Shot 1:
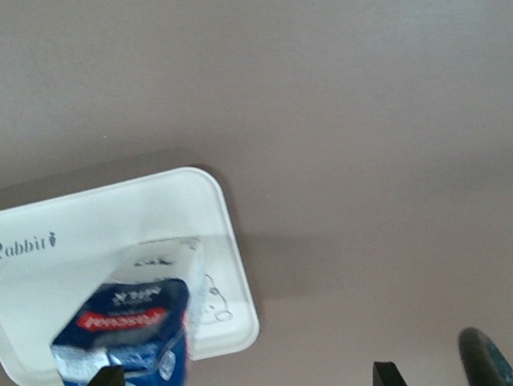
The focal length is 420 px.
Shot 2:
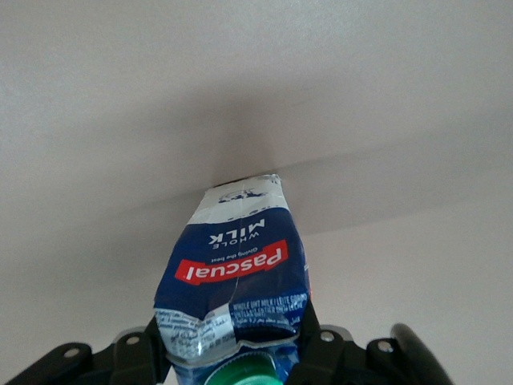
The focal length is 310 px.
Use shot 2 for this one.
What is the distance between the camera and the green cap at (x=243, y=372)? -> The camera depth at the green cap at (x=243, y=372) is 12.4 cm.
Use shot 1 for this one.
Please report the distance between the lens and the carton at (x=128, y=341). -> Relative to the camera, the carton at (x=128, y=341) sits at a depth of 27.7 cm.
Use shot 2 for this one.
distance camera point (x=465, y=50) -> Along the camera's viewing axis, point (x=465, y=50) is 25.2 cm out.
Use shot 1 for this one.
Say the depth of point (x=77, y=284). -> Relative to the camera, point (x=77, y=284) sits at a depth of 46.1 cm.
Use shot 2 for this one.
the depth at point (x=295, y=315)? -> The range from the camera to point (x=295, y=315) is 12.7 cm.
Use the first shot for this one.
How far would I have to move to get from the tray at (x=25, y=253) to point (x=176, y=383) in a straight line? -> Measured point to point, the tray at (x=25, y=253) and point (x=176, y=383) are 26.3 cm apart.
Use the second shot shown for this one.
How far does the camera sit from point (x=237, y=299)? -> The camera sees point (x=237, y=299) at a depth of 12.9 cm.
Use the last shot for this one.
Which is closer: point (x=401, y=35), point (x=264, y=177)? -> Of point (x=401, y=35) and point (x=264, y=177), nearest the camera position is point (x=401, y=35).
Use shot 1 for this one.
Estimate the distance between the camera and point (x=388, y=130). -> Measured from the camera, point (x=388, y=130) is 41.1 cm away.
